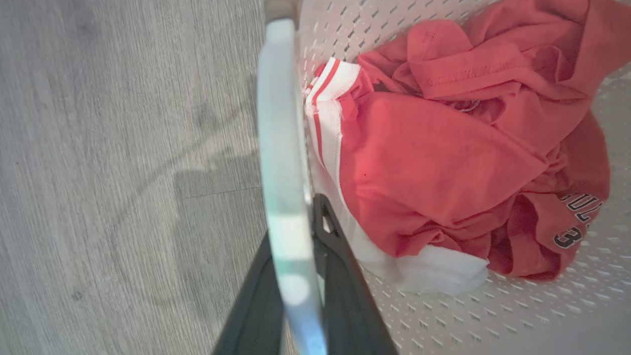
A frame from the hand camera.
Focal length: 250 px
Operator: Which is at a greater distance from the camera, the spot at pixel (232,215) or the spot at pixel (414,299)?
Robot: the spot at pixel (232,215)
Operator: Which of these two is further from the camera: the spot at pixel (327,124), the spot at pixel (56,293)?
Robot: the spot at pixel (56,293)
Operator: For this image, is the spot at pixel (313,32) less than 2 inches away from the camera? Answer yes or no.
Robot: no
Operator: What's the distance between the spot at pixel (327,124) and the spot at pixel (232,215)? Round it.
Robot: 5 inches
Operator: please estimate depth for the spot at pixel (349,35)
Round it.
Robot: 6 inches
